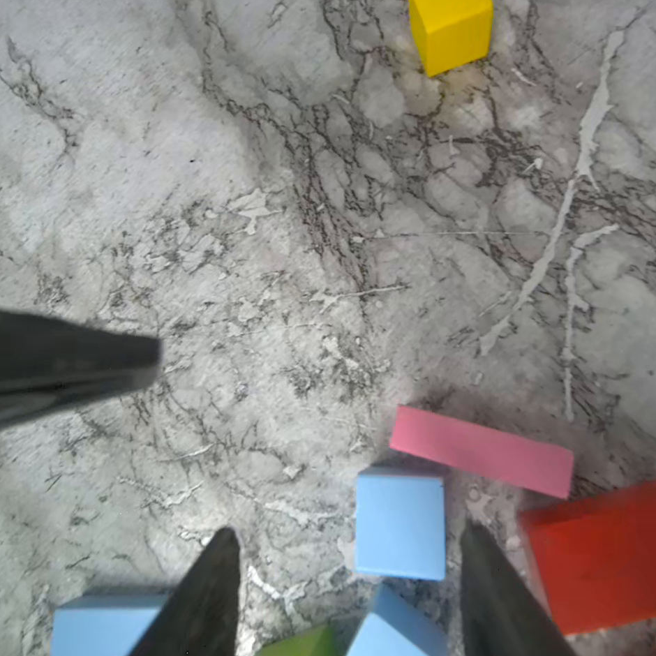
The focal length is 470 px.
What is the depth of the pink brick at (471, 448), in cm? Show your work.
Real span ≈ 6.1 cm
Opposite edges: (394, 428), (572, 475)
Span in the image = √((572 − 394)² + (475 − 428)²) = 184 px
Depth = focal length × real span ÷ span in the image = 470 × 6.1 ÷ 184 = 15.6 cm
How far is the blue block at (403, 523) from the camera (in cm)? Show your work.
Real span ≈ 3.0 cm
Opposite edges: (356, 522), (445, 525)
Span in the image = √((445 − 356)² + (525 − 522)²) = 89 px
Depth = focal length × real span ÷ span in the image = 470 × 3.0 ÷ 89 = 15.8 cm
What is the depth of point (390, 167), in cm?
23.0
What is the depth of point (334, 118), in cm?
24.3
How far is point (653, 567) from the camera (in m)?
0.146
